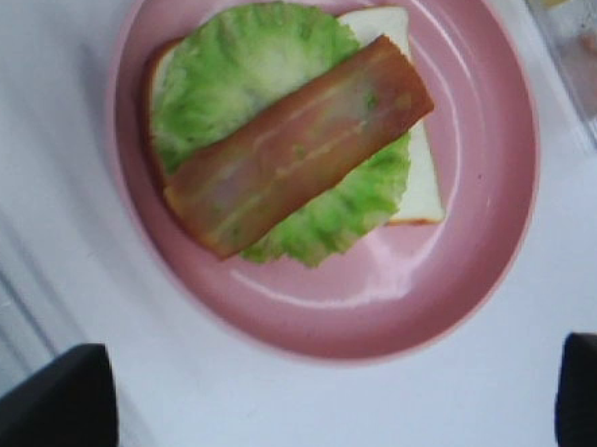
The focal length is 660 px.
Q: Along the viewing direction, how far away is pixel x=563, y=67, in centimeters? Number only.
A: 37.7
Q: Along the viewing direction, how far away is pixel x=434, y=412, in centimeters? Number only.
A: 34.2
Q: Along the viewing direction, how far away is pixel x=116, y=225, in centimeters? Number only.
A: 29.1
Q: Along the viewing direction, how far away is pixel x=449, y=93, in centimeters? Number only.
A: 34.1
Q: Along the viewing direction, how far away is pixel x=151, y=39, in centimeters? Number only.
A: 28.0
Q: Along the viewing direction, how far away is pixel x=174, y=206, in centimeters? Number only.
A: 26.8
